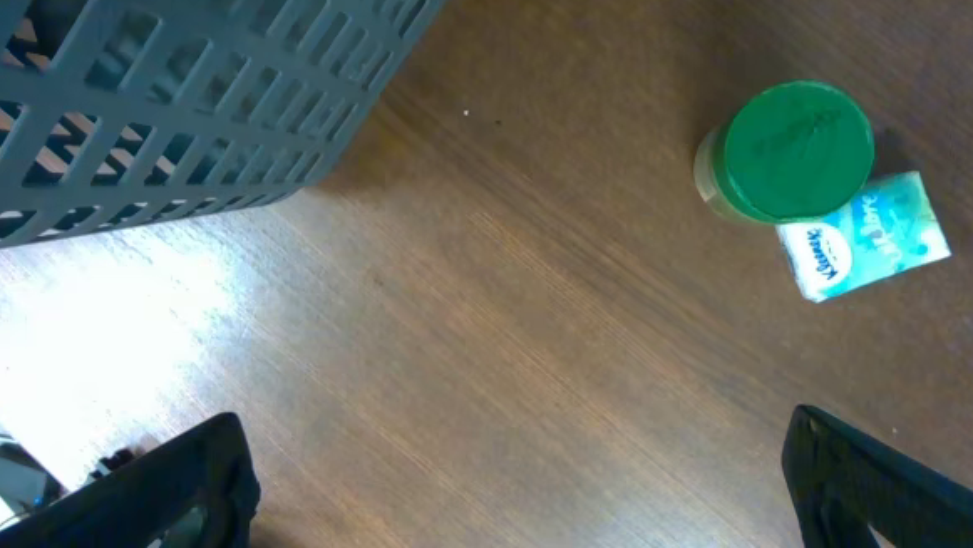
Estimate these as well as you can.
Find: distance between gripper tips and the grey basket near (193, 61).
Answer: 6.9 inches in a straight line.
If the gripper moves 5.4 inches in the direction it points, is it still short of the green-lidded jar, or not?
Answer: yes
Tell me the gap between the fingertips and the teal pouch.
Answer: Around 11.2 inches, I'd say.
Is the green-lidded jar sitting left or right of the fingertips?
Answer: Should be right.
